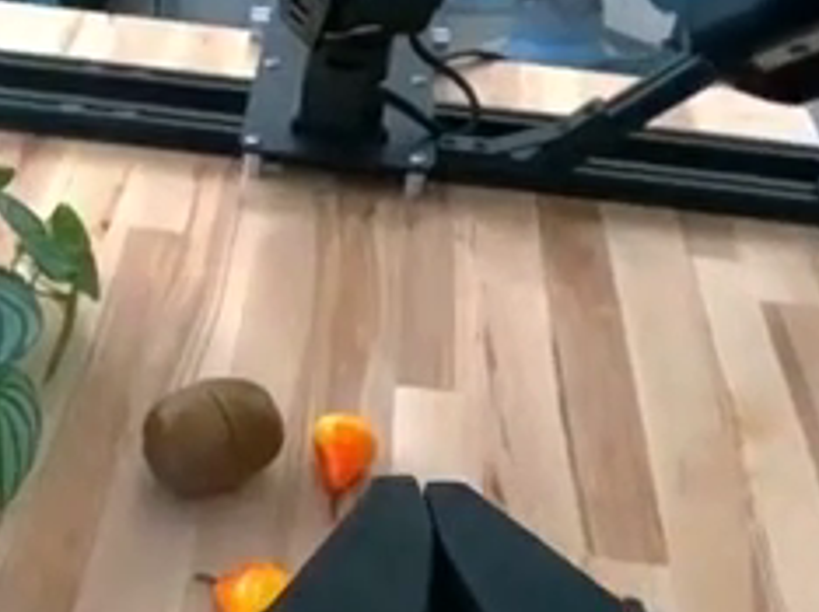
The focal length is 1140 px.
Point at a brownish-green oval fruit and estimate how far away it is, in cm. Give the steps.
Pixel: (218, 421)
Endpoints: (150, 467), (276, 405)
Size in pixels = √((276 − 150)² + (467 − 405)²) = 140 px
Actual size ≈ 6.5 cm
Distance from the camera = focal length × actual size ÷ size in pixels = 1140 × 6.5 ÷ 140 = 52.9 cm
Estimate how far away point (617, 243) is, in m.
0.727
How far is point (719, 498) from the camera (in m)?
0.566
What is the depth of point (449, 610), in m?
0.088
